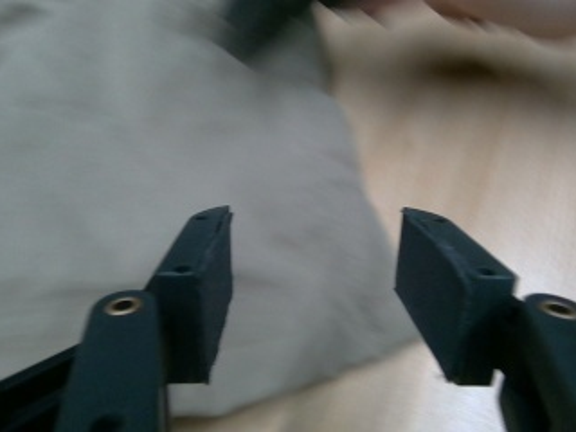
depth check: point [510, 123] vs point [569, 227], which is farther
=> Point [510, 123] is further away.
Need depth of point [189, 375] from the camera. Round it.
=> Roughly 8 centimetres from the viewpoint.
From the camera, how far is point [0, 215]? Round it.
=> 21 centimetres or so.
Which has the lower depth value, point [193, 45] or point [65, 321]?
=> Point [65, 321] is in front.
depth of point [65, 330]
Round it.
=> The camera is 17 centimetres from point [65, 330].
What's the length of the vector from point [193, 45] to point [569, 227]? Round it.
=> Roughly 26 centimetres in a straight line.
